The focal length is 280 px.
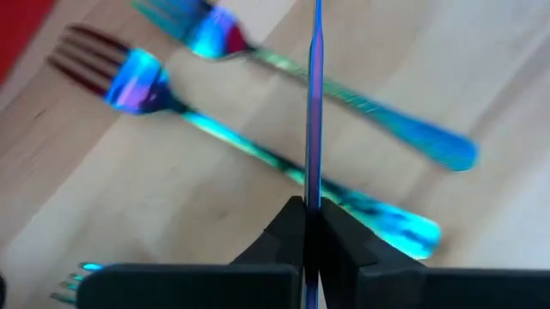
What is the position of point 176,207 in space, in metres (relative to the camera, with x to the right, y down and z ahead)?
(-0.049, 0.024, 0.133)

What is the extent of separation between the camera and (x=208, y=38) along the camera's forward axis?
13.1 cm

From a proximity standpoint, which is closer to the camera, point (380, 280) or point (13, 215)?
point (380, 280)

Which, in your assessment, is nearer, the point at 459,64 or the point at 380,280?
the point at 380,280

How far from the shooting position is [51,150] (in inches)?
5.16

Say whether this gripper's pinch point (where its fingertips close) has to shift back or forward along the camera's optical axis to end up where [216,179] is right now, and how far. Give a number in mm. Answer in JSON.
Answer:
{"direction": "forward", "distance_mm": 24}

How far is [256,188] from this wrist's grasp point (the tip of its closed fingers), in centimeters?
3.2

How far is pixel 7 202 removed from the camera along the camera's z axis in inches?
5.16

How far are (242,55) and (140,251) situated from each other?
10.6 centimetres

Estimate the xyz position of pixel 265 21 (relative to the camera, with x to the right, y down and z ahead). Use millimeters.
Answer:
(-6, -65, 134)

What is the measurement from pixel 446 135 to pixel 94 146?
6.66 inches

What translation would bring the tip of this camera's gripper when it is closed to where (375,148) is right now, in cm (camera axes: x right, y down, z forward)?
(3.7, -2.3, 2.6)

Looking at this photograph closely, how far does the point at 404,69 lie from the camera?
0.445ft

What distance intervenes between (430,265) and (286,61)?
0.123 metres

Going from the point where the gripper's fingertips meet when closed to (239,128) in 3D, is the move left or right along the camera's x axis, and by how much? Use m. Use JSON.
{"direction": "left", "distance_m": 0.028}

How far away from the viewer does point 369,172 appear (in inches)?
5.35

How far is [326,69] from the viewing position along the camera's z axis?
0.135m

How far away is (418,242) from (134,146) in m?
0.142

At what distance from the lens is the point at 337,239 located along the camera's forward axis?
6.7 centimetres

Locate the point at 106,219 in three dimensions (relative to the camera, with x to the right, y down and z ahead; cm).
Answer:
(-8.2, 3.0, 13.3)

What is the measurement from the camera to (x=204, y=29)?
5.15 inches

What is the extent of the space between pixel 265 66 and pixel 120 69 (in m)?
0.065

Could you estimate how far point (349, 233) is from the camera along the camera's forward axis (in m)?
0.070

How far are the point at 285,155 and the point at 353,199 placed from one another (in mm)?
38

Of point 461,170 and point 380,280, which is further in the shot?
point 461,170
